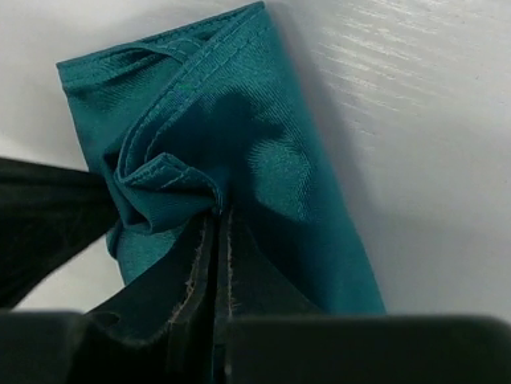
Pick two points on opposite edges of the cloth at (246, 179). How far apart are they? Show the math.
Real size ≈ 6.0 cm
Endpoints: (121, 217), (326, 155)
Size in the image = √((326 − 121)² + (217 − 155)²) = 214 px
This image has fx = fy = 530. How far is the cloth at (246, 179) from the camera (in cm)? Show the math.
Distance from the camera = focal length × real size ÷ size in the image = 530 × 6.0 ÷ 214 = 14.9 cm
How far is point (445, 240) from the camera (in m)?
0.131
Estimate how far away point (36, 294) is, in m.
0.228
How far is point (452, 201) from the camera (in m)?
0.128
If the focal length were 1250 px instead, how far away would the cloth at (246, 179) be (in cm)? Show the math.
Distance from the camera = focal length × real size ÷ size in the image = 1250 × 6.0 ÷ 214 = 35.0 cm
